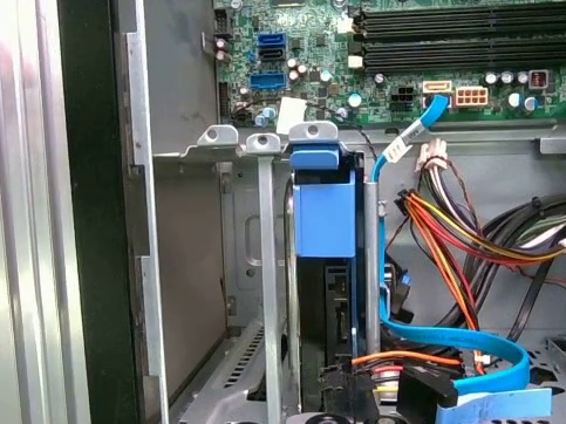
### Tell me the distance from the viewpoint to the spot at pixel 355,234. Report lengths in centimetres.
16.7 centimetres

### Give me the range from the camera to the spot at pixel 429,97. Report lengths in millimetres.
279 millimetres

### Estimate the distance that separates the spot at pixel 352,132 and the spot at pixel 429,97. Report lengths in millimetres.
53 millimetres

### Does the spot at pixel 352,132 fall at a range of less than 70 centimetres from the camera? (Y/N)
Y

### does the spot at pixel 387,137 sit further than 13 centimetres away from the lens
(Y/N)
Y

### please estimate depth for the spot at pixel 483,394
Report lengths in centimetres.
12.0 centimetres

